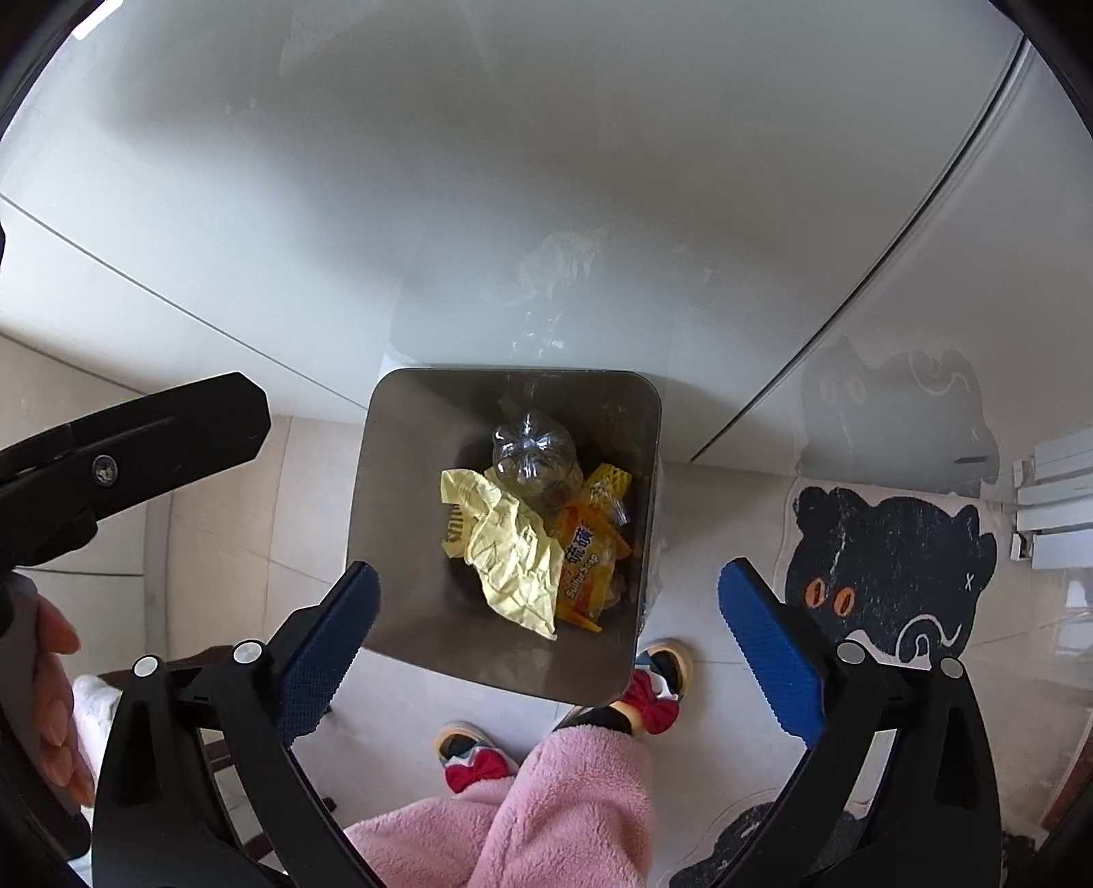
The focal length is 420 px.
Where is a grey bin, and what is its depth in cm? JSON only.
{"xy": [404, 520], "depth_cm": 30.8}
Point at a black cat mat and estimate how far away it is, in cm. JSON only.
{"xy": [889, 567], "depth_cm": 49.0}
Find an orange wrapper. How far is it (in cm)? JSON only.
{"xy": [586, 567], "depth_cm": 31.8}
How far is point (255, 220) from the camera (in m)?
0.117
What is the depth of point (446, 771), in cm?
49.6
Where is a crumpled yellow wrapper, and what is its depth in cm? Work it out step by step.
Location: (513, 547)
Edge pixels: (442, 472), (555, 611)
Size in the image = √((555 - 442)² + (611 - 472)²) = 179 px
Actual size ≈ 13.0 cm
Depth = focal length × actual size / size in the image = 420 × 13.0 / 179 = 30.5 cm
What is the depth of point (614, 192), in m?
0.103
